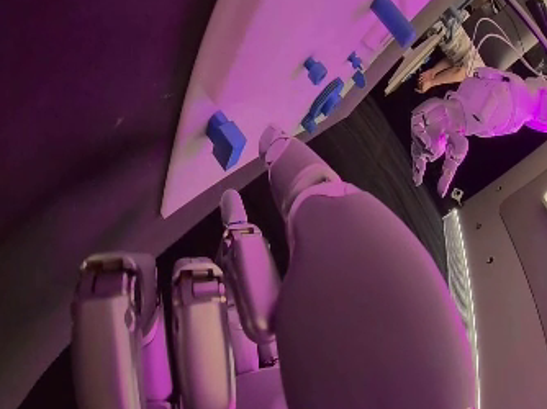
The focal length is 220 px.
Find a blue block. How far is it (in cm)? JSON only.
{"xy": [228, 139], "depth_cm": 12.5}
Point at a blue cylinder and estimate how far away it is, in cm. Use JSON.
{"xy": [380, 7], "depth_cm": 12.1}
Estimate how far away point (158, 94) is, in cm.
8.6
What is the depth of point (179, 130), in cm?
11.5
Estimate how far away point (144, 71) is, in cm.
7.1
